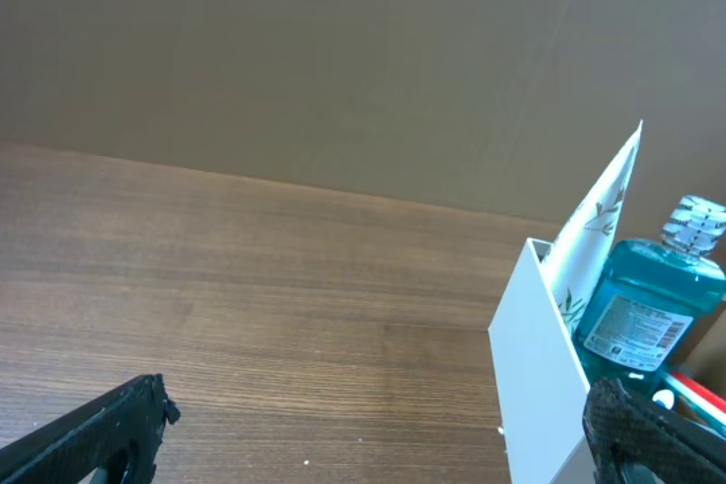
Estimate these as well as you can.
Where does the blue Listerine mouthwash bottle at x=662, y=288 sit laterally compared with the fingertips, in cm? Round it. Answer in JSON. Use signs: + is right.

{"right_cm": 20}

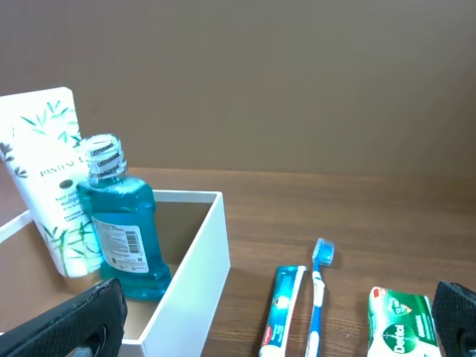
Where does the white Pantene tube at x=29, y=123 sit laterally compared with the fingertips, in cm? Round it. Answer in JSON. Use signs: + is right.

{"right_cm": -23}

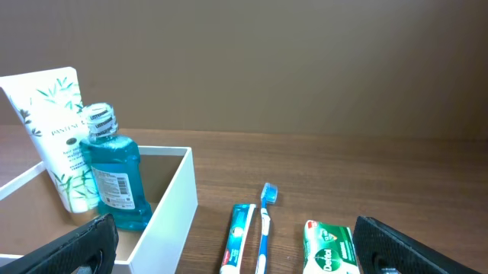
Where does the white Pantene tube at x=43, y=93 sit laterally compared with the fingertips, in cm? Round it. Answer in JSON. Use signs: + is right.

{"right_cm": -23}

